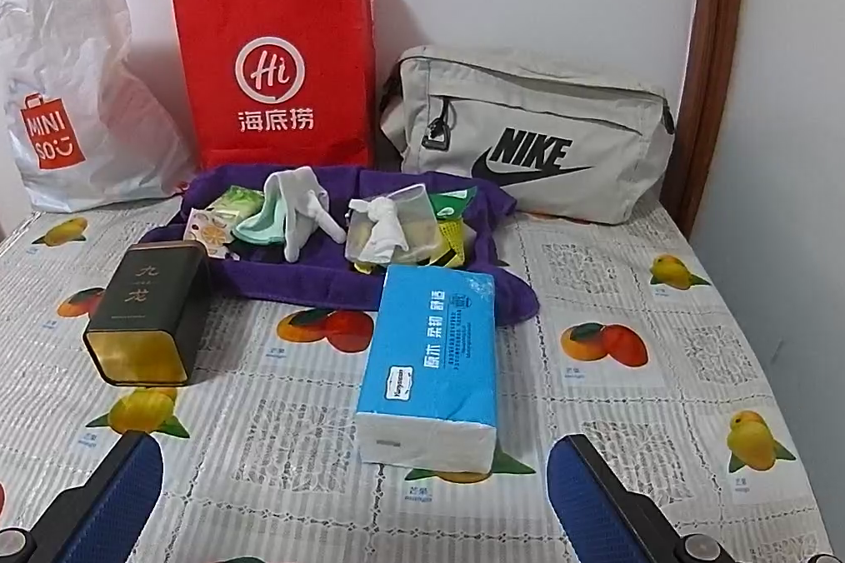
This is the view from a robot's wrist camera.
Is the width of the blue tissue pack greater than 56mm? Yes.
From the camera's view, compared with the white plastic bag at (92, 137), is the purple towel at (324, 281) right or left? Right.
As the image shows it, is the white plastic bag at (92, 137) left or right of the green packet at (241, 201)? Left.
